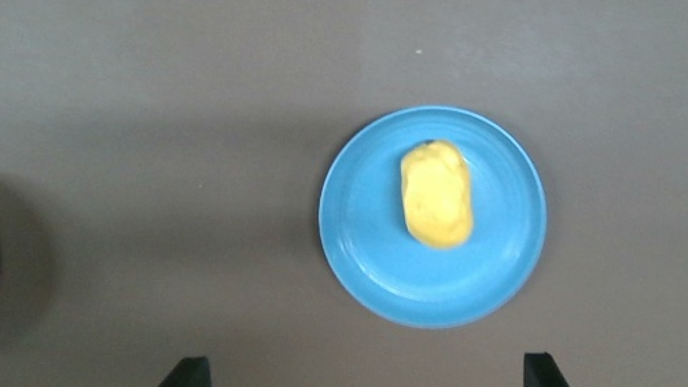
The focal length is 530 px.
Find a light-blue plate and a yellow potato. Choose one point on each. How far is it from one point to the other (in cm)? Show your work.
Light-blue plate: pixel (407, 282), depth ≈ 48.0 cm
Yellow potato: pixel (437, 202), depth ≈ 42.2 cm
Gap across the image ≈ 7.9 cm
Depth gap = 48.0 - 42.2 = 5.8 cm
Straight-line distance = sqrt(gap across the image^2 + depth gap^2) = sqrt(7.9^2 + 5.8^2) = 9.8 cm
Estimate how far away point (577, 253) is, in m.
0.48
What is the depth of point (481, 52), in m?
0.46
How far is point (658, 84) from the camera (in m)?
0.46
